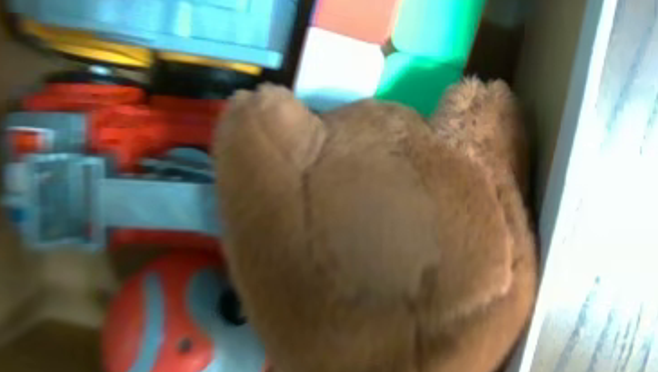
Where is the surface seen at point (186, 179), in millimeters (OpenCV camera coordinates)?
(-42, -2, 174)

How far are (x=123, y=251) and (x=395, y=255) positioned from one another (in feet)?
0.506

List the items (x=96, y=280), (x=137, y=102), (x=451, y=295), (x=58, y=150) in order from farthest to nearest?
(x=96, y=280) → (x=137, y=102) → (x=58, y=150) → (x=451, y=295)

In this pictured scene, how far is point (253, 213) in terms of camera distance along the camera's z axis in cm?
14.2

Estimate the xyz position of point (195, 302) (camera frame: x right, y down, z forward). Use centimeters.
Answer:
(-4.2, 3.7, 18.2)

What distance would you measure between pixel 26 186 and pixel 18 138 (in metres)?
0.015

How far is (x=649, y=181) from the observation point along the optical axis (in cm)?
23.0

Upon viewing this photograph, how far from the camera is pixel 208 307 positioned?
18.2cm

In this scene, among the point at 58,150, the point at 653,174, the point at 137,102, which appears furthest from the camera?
the point at 653,174

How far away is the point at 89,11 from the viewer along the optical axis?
0.172 metres

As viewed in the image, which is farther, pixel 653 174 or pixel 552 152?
pixel 653 174

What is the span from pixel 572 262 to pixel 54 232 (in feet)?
0.633

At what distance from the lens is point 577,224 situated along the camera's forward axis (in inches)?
9.25

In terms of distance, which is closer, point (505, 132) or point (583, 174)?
point (505, 132)

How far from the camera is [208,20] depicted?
0.571 ft

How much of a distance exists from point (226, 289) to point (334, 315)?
0.061m

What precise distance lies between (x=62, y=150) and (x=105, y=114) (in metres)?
0.018

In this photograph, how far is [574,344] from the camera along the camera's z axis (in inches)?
9.53

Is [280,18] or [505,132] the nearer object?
[505,132]

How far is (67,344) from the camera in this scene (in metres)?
0.234

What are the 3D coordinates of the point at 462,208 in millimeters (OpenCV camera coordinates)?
(31, 5, 138)

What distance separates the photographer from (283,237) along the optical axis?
140 mm

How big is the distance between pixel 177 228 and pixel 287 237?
0.157 feet
